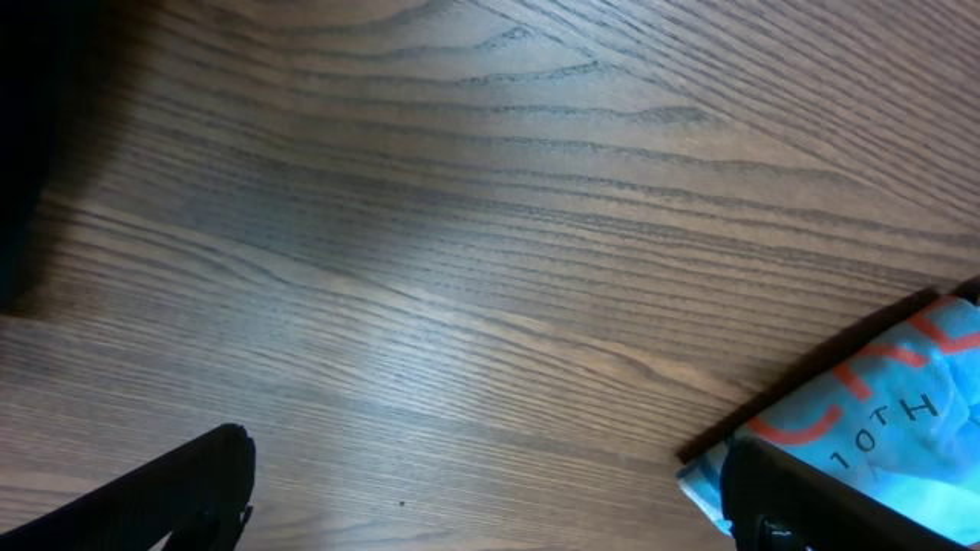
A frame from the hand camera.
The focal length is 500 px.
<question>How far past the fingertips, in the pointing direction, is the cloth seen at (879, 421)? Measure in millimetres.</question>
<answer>127</answer>
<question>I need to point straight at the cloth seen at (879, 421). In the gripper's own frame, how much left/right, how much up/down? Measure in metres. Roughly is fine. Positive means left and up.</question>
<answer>[-0.20, -0.11]</answer>
